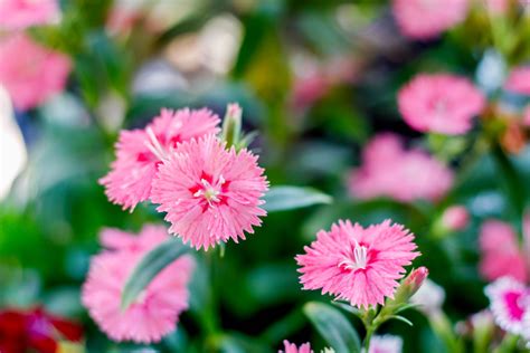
Would a 7 cm slot accommodate the pink flower cluster at (188, 178) widthwise? Answer yes or no. Yes.
Which is the far one, the green leaf at (151, 268) or the flower center at (210, 190)? The green leaf.
how far the pink flower cluster at (188, 178) from the pink flower at (358, 261)
I need it in centimeters. 5.1 cm.
The green leaf at (151, 268) to the flower center at (210, 190), how far? I need it in centimeters. 5.8 cm.
I'm about to grab the pink flower at (358, 261). How wide is it? I need it in centimeters. 3.3 cm.
